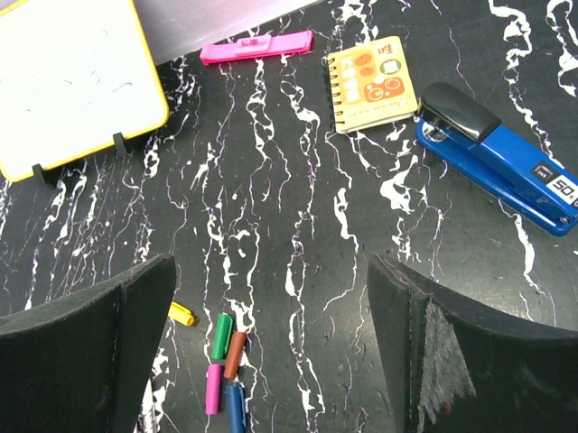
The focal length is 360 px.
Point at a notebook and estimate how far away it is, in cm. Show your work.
Pixel: (372, 89)
Edge pixels: (332, 94), (408, 75)
Apparent span = √((408 − 332)² + (94 − 75)²) = 78 px
Physical span ≈ 7.9 cm
Depth = focal length × physical span ÷ apparent span = 360 × 7.9 ÷ 78 = 36.5 cm
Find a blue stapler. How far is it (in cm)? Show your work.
Pixel: (458, 130)
Edge pixels: (481, 185), (516, 134)
Apparent span = √((516 − 481)² + (185 − 134)²) = 62 px
Physical span ≈ 4.9 cm
Depth = focal length × physical span ÷ apparent span = 360 × 4.9 ÷ 62 = 28.5 cm
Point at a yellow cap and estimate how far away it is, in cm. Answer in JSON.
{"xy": [179, 313], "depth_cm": 36.0}
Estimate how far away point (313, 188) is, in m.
0.36
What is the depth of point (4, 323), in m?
0.07
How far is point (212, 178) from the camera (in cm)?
41.8
